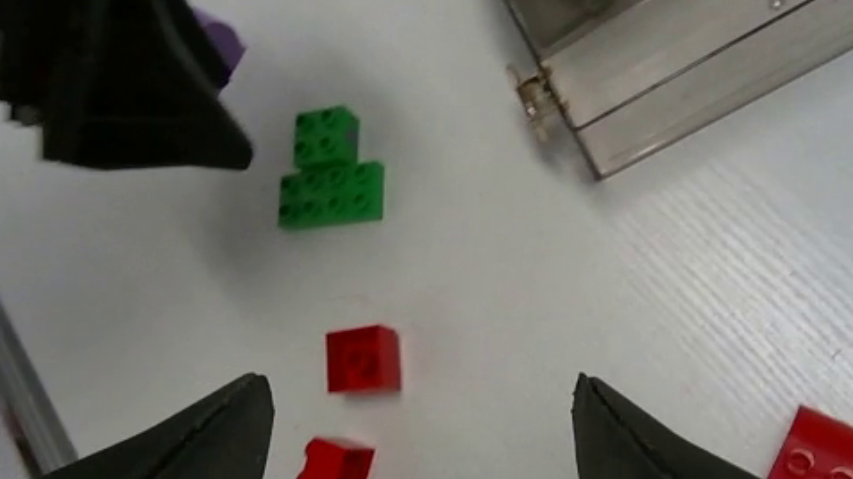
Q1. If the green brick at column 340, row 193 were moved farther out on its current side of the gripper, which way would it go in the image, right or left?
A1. left

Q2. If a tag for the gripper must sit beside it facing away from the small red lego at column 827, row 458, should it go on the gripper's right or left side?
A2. left

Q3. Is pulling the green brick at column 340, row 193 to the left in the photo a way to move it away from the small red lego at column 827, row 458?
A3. yes

